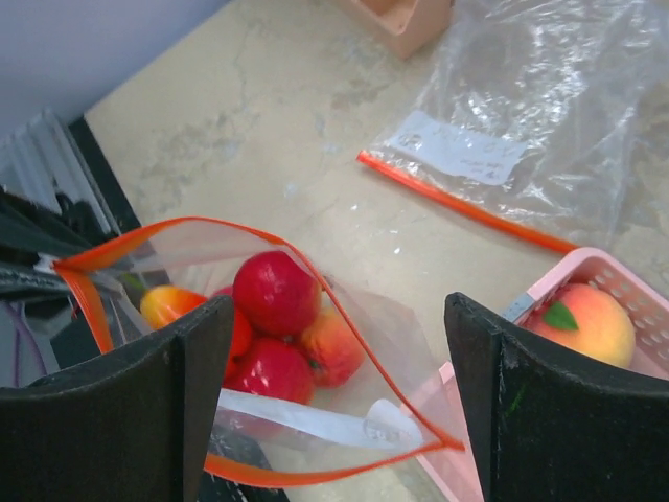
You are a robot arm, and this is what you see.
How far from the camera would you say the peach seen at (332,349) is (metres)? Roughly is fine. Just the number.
0.34

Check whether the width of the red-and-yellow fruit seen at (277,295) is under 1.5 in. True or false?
False.

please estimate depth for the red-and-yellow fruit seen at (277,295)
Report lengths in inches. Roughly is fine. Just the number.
12

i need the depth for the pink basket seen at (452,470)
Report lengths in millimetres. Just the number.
327

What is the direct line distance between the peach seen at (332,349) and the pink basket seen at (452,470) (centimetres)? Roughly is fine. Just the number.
14

